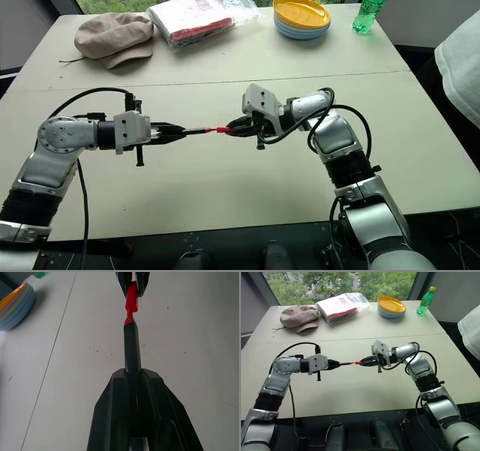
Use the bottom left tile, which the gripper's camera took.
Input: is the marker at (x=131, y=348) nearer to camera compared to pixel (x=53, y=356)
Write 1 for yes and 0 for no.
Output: 1
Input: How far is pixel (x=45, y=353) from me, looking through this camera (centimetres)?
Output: 28.9 centimetres
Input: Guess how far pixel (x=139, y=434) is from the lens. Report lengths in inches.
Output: 2.7 inches
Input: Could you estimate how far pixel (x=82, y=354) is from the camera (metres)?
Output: 0.238 metres
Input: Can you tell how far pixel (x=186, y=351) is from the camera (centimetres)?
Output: 16.5 centimetres
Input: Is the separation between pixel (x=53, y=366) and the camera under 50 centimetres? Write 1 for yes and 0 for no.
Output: 1
